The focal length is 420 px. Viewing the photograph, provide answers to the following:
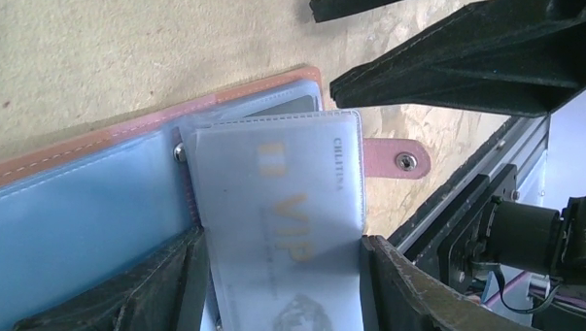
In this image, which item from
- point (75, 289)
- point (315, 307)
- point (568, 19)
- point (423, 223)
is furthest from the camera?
point (423, 223)

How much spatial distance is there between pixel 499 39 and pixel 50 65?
0.397 feet

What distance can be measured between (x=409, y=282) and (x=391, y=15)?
187mm

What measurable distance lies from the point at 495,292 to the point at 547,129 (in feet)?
1.02

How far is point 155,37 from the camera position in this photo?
134 millimetres

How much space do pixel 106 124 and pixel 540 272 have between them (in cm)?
38.6

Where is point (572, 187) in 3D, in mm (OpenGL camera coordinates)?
(428, -34, -622)

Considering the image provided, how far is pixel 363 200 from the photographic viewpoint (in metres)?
0.14

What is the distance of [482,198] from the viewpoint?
0.40 metres

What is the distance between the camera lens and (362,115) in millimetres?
233

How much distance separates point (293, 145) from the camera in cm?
13.3

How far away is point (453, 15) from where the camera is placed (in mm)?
123

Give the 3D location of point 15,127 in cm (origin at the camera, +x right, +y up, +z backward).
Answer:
(-7.1, 1.0, -10.9)

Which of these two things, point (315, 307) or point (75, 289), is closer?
point (75, 289)

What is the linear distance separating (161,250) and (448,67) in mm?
105

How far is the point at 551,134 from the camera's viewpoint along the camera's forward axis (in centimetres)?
61.9

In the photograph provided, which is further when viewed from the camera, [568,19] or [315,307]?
[315,307]

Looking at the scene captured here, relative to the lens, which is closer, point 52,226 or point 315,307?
point 52,226

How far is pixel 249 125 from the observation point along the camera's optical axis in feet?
0.44

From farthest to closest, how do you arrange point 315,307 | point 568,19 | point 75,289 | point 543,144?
point 543,144
point 315,307
point 75,289
point 568,19

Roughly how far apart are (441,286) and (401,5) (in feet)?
0.66

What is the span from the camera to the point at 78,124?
0.12m

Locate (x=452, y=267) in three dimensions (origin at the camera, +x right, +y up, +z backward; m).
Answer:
(0.136, -0.087, -0.351)
